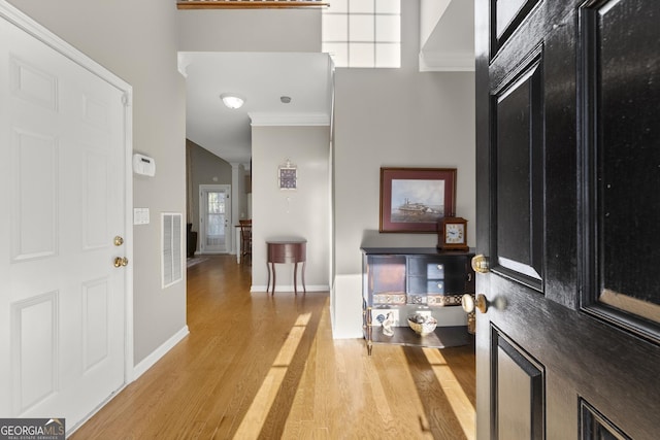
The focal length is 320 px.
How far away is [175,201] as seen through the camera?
2.83m

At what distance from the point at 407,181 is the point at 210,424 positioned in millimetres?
2295

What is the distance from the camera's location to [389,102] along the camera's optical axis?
113 inches

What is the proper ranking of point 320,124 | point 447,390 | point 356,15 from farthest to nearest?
point 320,124
point 356,15
point 447,390

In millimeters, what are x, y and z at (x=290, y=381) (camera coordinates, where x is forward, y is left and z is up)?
(2156, 271, -1105)

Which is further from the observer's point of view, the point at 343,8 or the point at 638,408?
the point at 343,8

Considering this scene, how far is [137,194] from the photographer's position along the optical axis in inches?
88.7

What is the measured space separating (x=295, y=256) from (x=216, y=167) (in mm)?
5985

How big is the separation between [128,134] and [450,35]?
8.26 feet

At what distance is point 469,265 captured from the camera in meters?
2.52

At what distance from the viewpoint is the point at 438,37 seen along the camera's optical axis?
257cm

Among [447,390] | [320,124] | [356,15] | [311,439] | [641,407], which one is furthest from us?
[320,124]

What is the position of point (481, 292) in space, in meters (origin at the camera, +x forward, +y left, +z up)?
(0.96, -0.46, -0.22)

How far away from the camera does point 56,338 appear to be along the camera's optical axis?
1.59 meters

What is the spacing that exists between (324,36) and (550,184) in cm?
284

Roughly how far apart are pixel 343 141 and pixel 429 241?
1.20 meters

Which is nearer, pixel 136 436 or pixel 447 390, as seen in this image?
pixel 136 436

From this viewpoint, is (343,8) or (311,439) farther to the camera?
(343,8)

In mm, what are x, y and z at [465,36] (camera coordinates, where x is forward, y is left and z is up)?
(2514, -1079, 1461)

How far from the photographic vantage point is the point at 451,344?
2520 mm

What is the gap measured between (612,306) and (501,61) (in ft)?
2.14

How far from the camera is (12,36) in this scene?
1.37m

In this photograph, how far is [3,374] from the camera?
133 centimetres
